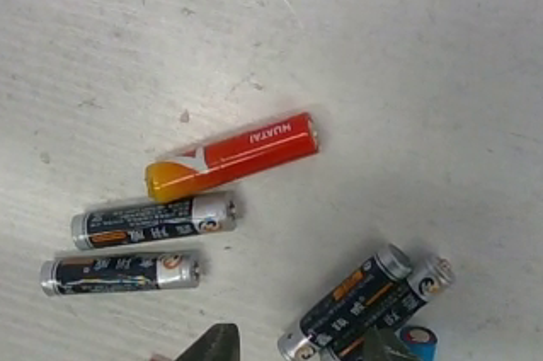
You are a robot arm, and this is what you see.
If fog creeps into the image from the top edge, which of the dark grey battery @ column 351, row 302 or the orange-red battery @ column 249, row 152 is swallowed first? the orange-red battery
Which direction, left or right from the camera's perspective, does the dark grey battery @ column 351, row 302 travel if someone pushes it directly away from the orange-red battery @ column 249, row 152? right
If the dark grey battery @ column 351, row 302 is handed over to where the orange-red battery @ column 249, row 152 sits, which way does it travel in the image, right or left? left
